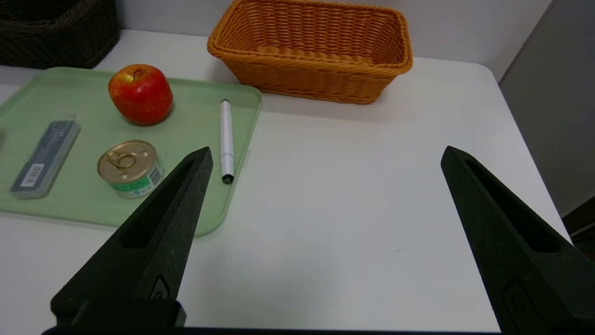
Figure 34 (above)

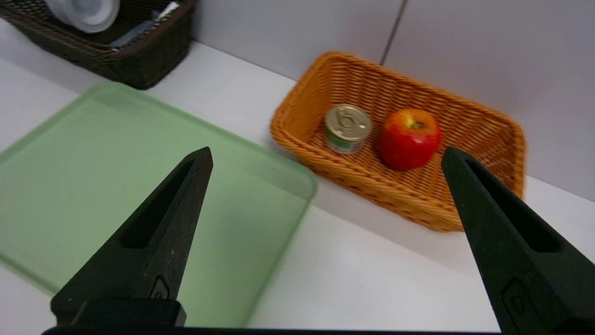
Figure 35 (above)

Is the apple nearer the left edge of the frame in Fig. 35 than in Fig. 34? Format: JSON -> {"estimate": "no"}
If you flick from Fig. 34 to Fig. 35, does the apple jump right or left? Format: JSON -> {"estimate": "right"}
